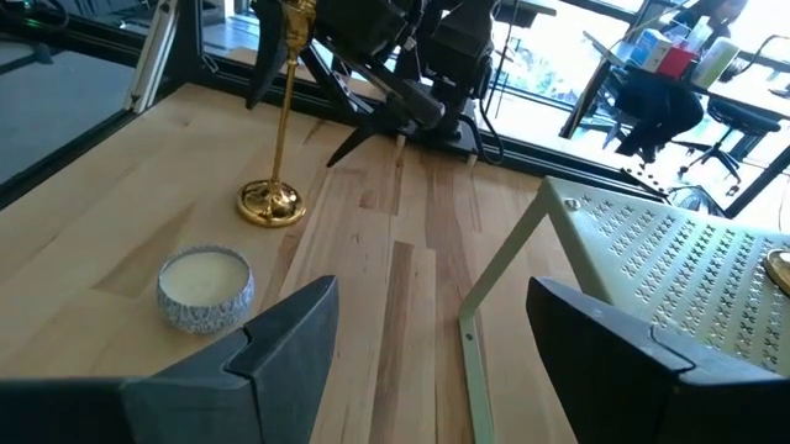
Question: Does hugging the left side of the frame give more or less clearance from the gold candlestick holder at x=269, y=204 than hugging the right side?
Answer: less

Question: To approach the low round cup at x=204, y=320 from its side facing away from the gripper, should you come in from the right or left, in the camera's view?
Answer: left

